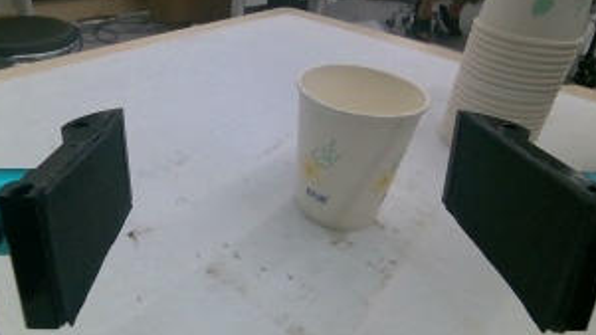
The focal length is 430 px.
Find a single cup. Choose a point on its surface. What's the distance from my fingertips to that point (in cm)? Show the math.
Where the fingertips would meet: pixel (286, 159), depth ≈ 11.4 cm
Single cup: pixel (359, 141), depth ≈ 21.9 cm
Forward = object depth − fingertip depth = 21.9 − 11.4 = 10.5 cm
Right of the fingertips ≈ 4.6 cm
Down from the fingertips ≈ -0.2 cm
Total distance = √(forward² + right² + down²) = √(10.5² + 4.6² + (-0.2)²) = 11.5 cm
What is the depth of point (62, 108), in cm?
35.7
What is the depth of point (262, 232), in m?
0.247
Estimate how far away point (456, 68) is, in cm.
55.0
